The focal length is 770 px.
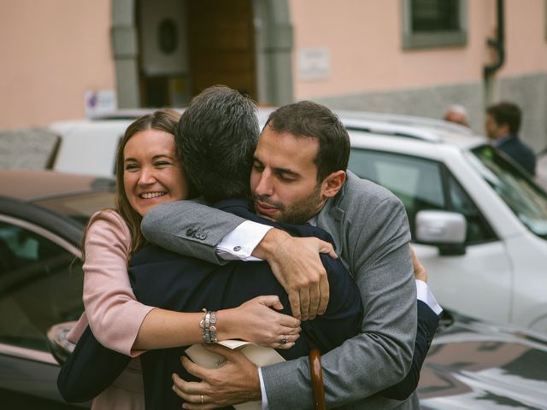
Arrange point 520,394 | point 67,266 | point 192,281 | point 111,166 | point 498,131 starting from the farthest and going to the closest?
1. point 498,131
2. point 111,166
3. point 67,266
4. point 520,394
5. point 192,281

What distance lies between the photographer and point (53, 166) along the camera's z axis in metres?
5.14

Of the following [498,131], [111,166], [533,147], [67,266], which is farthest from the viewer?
[533,147]

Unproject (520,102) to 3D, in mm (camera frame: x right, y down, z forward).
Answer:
(4708, -1950, 14625)

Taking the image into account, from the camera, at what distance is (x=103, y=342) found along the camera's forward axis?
1.75 metres

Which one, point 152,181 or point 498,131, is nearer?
point 152,181

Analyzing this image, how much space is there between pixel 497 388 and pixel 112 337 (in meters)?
1.57

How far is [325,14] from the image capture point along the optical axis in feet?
35.5

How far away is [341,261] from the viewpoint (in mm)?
1810

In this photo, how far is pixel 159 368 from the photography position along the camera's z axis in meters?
1.81

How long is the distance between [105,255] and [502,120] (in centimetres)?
603

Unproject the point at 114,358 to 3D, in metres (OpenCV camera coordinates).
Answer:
(-0.38, 0.36, 1.81)

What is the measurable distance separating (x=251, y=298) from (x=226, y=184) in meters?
0.30

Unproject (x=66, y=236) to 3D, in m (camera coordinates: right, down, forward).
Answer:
(-0.78, 0.12, 2.90)

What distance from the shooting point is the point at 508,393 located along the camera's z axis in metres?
2.69

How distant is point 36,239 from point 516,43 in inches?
499

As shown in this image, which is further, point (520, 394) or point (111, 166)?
point (111, 166)

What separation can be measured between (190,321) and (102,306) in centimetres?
22

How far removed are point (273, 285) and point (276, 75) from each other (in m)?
8.91

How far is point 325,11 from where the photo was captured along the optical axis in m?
10.8

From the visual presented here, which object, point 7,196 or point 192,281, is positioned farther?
point 7,196

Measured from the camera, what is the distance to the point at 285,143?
5.82 feet

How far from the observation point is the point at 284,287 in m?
1.71
